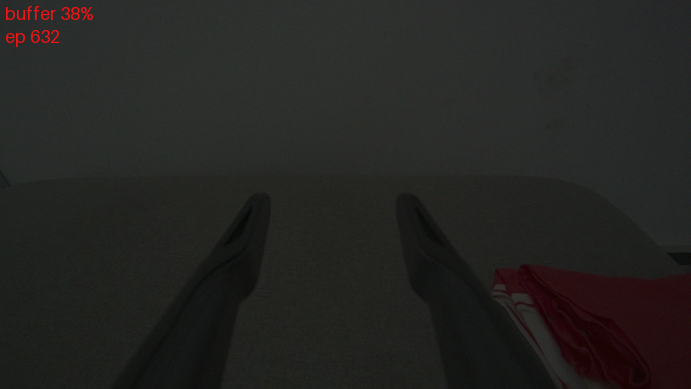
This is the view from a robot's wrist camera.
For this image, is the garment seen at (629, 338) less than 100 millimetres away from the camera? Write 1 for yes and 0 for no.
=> 0
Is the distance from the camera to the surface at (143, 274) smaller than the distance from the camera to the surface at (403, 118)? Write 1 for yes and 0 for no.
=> 1
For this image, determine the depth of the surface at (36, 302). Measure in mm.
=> 306
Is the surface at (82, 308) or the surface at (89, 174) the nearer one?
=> surface at (82, 308)
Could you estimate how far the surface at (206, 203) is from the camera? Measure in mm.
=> 457
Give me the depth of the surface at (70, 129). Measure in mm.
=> 720
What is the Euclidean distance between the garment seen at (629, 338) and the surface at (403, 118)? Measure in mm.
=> 498
